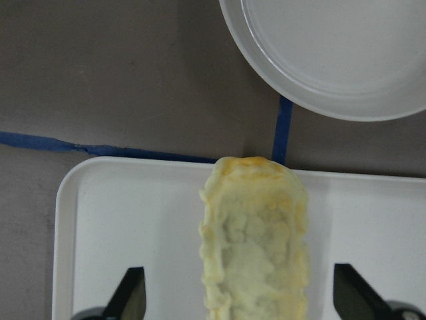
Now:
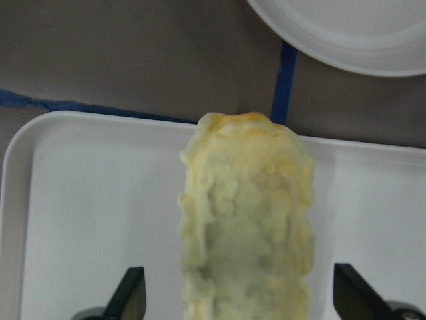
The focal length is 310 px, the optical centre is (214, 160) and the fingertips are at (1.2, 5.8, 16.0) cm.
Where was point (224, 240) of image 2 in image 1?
[237, 262]
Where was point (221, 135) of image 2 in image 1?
[232, 179]
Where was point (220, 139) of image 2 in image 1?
[231, 182]
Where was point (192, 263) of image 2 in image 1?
[212, 279]
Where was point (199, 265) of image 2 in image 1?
[218, 281]
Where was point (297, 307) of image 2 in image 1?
[297, 313]
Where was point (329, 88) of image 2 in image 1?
[321, 127]
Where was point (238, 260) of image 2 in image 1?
[248, 277]
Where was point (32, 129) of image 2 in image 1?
[78, 172]
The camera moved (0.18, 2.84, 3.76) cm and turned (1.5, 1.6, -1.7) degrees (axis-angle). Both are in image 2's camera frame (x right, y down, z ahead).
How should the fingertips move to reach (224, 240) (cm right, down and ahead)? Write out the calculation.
Same point in image 1: (237, 262)
Lens distortion: small
With the camera's turn undone = (237, 262) rotated by (-1.5, -1.6, 1.7) degrees = (225, 271)
Disparity in y = 271 - 240 = 31 px
Pixels from centre = 271 - 160 = 111 px
Depth = (focal length * move down - pixels from centre * move ahead) / disparity = (310 * 2.84 - 111 * 3.76) / 31 = (880.4 - 417.36) / 31 = 463.04 / 31 = 14.9 cm
Right of the camera = (x - centre x) * depth / focal length = (224 - 214) * 14.9 / 310 = 0.5 cm
Down from the camera = (y - centre y) * depth / focal length = (240 - 160) * 14.9 / 310 = 3.8 cm
From the fingertips = (right, down, depth) - fingertips = (0.5, 3.8, 14.9) - (1.2, 5.8, 16.0) = (-0.7, -2.0, -1.1) cm
Would closing now pinch that exact spot? no
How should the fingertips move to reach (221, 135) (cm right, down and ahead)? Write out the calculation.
Same point in image 1: (232, 179)
Lens distortion: small
With the camera's turn undone = (232, 179) rotated by (-1.5, -1.6, 1.7) degrees = (223, 188)
Disparity in y = 188 - 135 = 53 px
Pixels from centre = 188 - 160 = 28 px
Depth = (focal length * move down - pixels from centre * move ahead) / disparity = (310 * 2.84 - 28 * 3.76) / 53 = (880.4 - 105.28) / 53 = 775.12 / 53 = 14.6 cm
Right of the camera = (x - centre x) * depth / focal length = (221 - 214) * 14.6 / 310 = 0.3 cm
Down from the camera = (y - centre y) * depth / focal length = (135 - 160) * 14.6 / 310 = -1.2 cm
From the fingertips = (right, down, depth) - fingertips = (0.3, -1.2, 14.6) - (1.2, 5.8, 16.0) = (-0.9, -7.0, -1.4) cm
Would closing now pinch that exact spot? no
